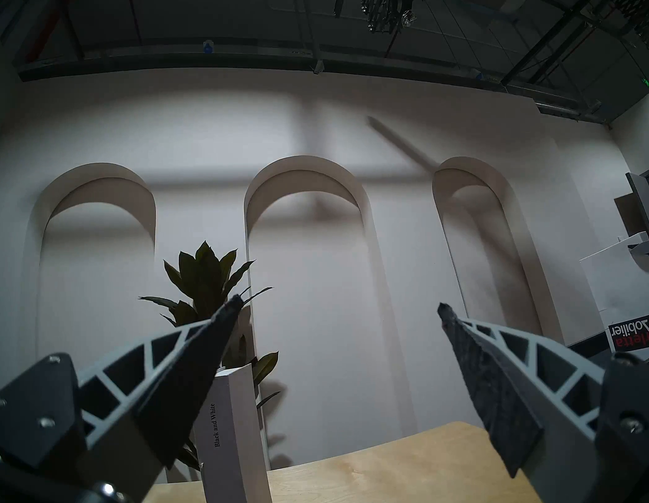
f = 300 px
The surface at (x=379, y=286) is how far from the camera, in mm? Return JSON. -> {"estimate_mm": 1923}
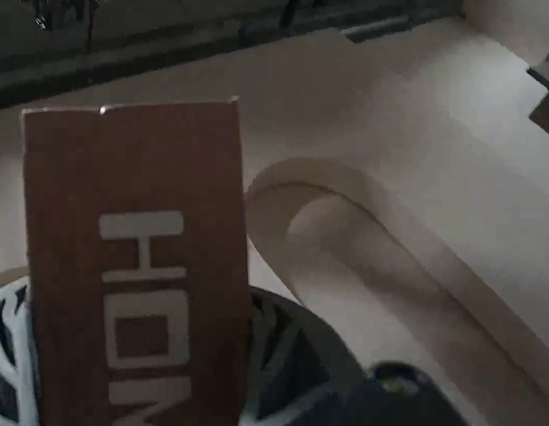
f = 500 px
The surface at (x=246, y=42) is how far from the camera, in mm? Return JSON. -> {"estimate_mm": 2905}
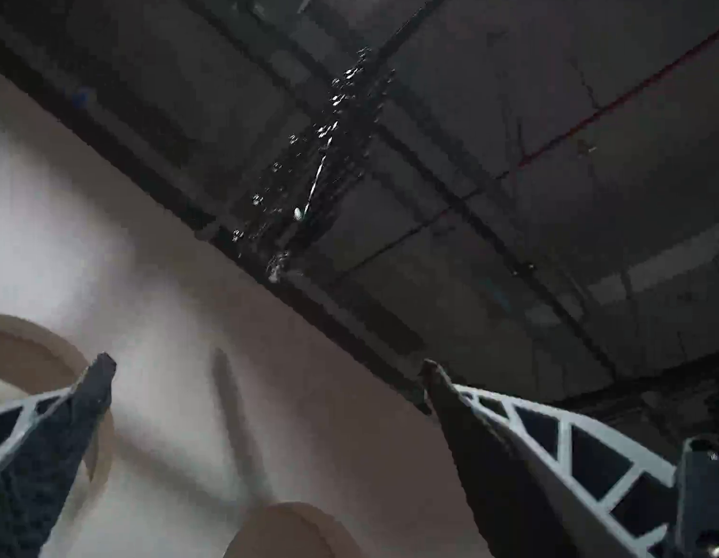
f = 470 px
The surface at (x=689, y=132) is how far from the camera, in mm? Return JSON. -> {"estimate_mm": 3410}
